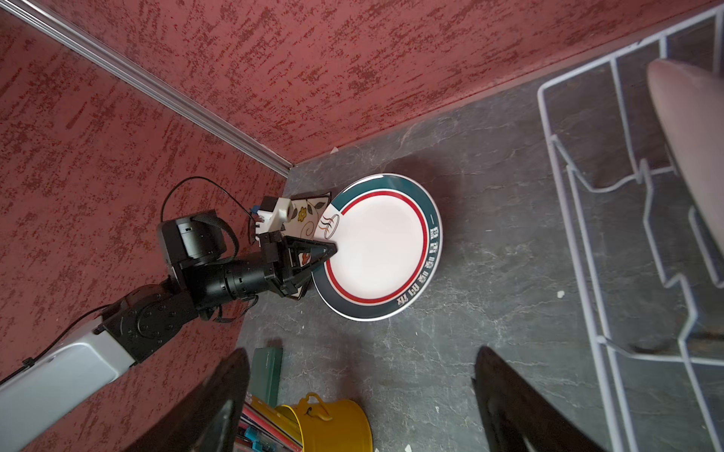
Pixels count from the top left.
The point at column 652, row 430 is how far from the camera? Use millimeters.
197 millimeters

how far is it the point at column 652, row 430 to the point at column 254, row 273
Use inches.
16.0 inches

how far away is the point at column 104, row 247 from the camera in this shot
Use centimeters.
52.2 centimeters

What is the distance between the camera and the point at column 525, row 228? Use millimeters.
303 millimeters

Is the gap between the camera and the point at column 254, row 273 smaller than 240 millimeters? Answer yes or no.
no

